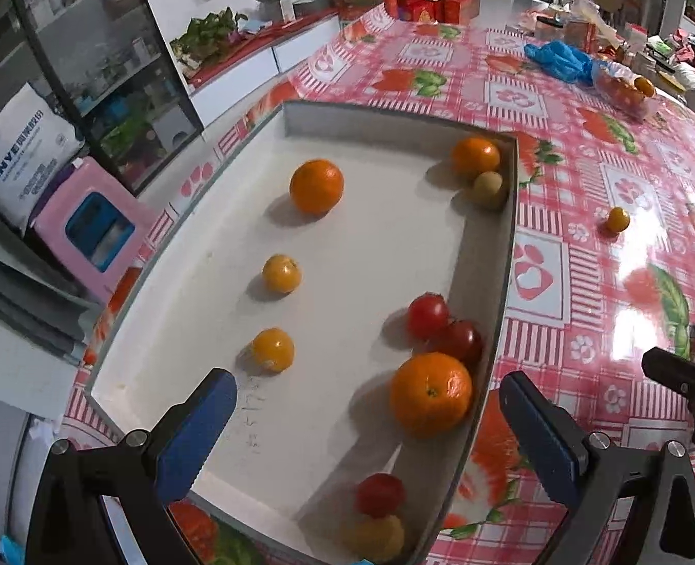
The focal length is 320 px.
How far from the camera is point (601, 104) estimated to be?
283 mm

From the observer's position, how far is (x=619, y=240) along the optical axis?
184mm

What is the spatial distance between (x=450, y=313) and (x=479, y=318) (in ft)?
0.057

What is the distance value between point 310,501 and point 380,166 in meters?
0.238

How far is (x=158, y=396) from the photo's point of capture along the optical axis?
0.172 metres

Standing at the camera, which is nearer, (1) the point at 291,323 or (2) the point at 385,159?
(1) the point at 291,323

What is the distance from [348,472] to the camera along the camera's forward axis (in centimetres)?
14.1

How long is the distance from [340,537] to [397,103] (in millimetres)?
372

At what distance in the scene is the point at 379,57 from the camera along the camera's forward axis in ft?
1.225

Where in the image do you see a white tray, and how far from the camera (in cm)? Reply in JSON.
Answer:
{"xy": [342, 431], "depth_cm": 15.2}

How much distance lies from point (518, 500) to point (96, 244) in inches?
56.69

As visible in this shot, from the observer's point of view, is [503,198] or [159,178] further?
[159,178]

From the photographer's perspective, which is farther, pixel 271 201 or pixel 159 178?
pixel 159 178

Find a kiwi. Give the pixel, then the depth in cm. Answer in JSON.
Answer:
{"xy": [488, 189], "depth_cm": 19.5}

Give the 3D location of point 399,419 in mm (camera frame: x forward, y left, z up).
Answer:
(134, -23, -62)

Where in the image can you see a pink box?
(92, 231)

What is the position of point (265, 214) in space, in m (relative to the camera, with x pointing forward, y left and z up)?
(0.234, 0.063, 0.051)

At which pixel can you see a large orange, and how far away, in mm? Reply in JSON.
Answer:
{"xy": [429, 393], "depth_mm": 126}

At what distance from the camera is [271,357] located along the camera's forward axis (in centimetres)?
15.7

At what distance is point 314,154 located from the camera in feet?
0.861

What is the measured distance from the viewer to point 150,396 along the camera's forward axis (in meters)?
0.173
